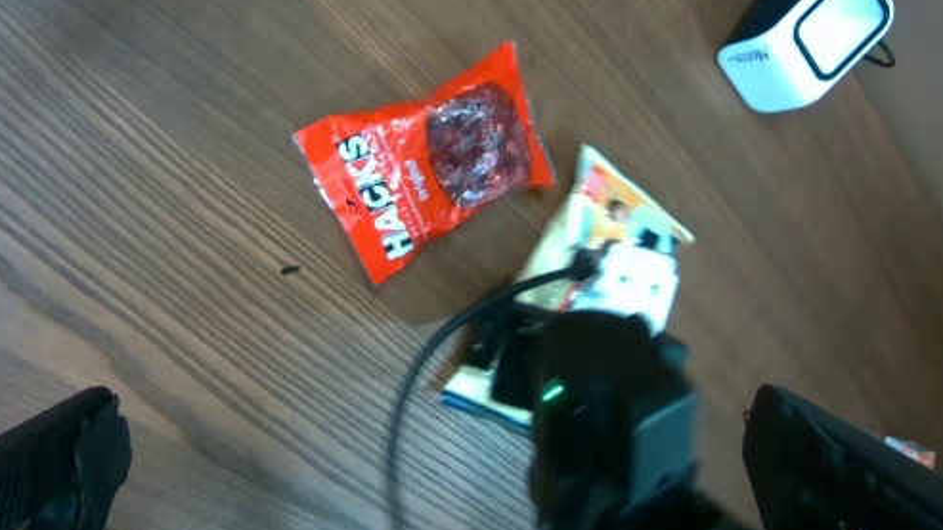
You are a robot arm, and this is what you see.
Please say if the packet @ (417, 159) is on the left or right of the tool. left
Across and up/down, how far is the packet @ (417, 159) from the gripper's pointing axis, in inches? left by 0.5 / down by 3.3
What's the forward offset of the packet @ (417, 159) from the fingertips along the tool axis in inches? 12.2
